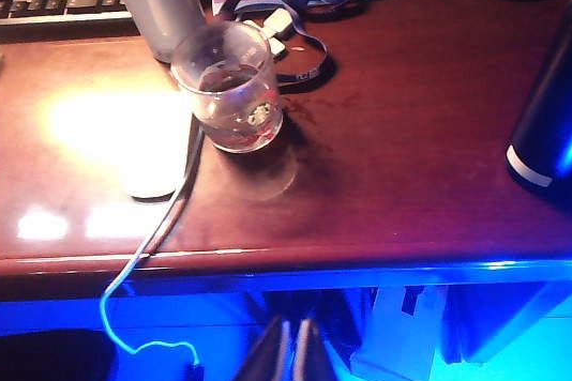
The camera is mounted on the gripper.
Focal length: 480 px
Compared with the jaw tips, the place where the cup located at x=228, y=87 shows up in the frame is higher.
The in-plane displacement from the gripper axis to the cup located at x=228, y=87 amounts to 8.7 cm to the left and 8.2 cm down.
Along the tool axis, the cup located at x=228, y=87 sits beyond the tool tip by 30.1 cm.
